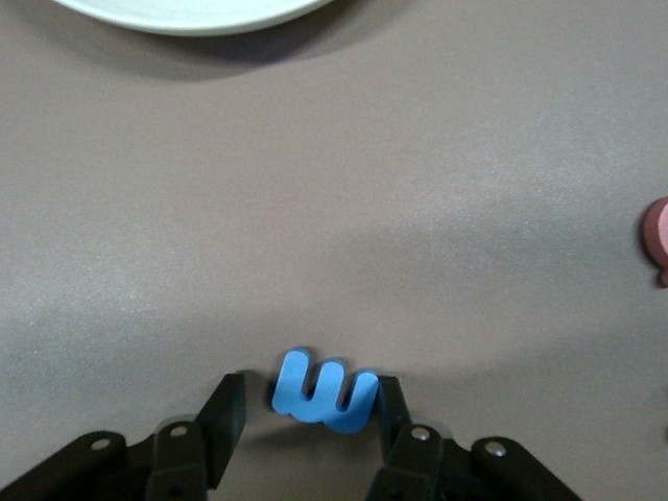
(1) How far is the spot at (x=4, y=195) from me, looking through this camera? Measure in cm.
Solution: 15.7
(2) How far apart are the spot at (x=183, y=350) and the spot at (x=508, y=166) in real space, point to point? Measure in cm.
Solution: 14.7
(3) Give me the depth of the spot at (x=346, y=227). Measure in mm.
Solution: 159
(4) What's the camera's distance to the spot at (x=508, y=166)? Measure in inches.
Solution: 6.4
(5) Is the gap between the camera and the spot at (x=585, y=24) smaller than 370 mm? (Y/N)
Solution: Y.
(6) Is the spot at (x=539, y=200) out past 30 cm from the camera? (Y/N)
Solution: N.
